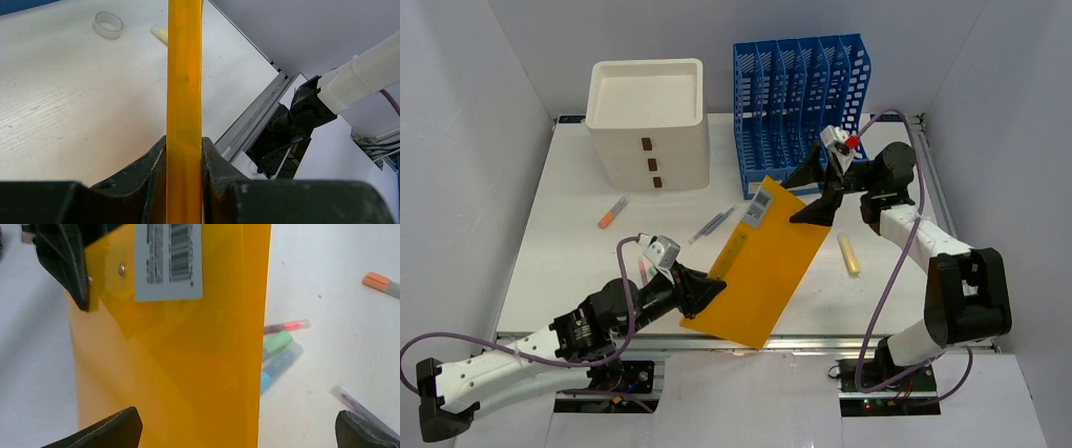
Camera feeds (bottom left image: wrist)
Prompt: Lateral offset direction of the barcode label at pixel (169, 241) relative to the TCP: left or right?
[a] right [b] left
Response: b

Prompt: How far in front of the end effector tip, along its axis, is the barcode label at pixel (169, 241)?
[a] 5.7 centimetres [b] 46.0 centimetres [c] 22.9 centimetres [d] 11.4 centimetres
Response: a

